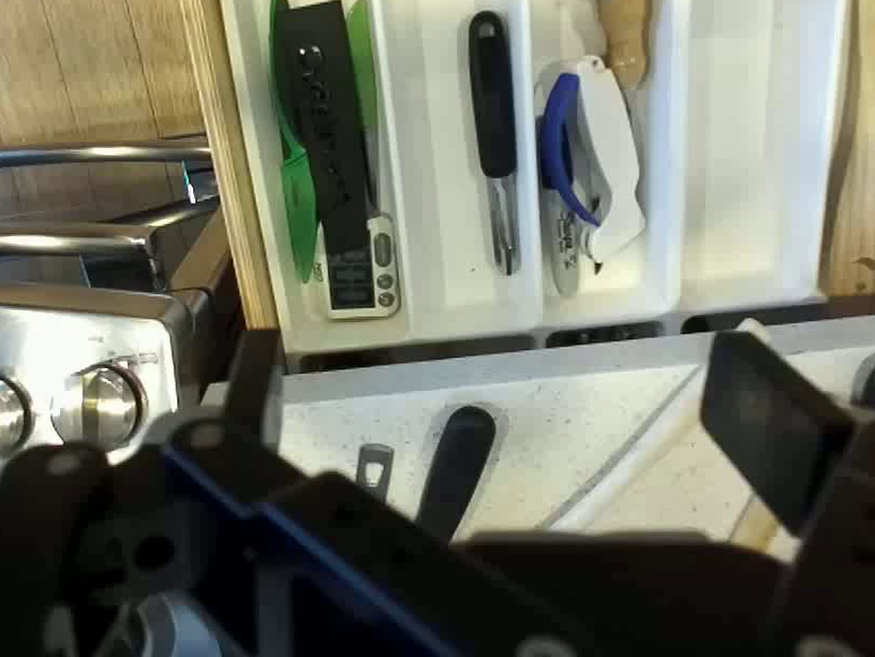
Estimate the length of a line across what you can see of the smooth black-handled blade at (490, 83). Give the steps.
Actual size ≈ 11.3 cm
Endpoints: (487, 11), (496, 177)
Size in the image = sqrt((496 - 487)^2 + (177 - 11)^2) = 166 px
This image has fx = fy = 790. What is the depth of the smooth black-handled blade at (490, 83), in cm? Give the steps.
Distance from the camera = focal length * actual size / size in the image = 790 * 11.3 / 166 = 53.8 cm
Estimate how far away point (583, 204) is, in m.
0.574
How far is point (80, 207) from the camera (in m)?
1.364
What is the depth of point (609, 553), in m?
0.094
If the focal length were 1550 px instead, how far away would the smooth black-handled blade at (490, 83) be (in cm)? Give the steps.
Distance from the camera = focal length * actual size / size in the image = 1550 * 11.3 / 166 = 105.5 cm
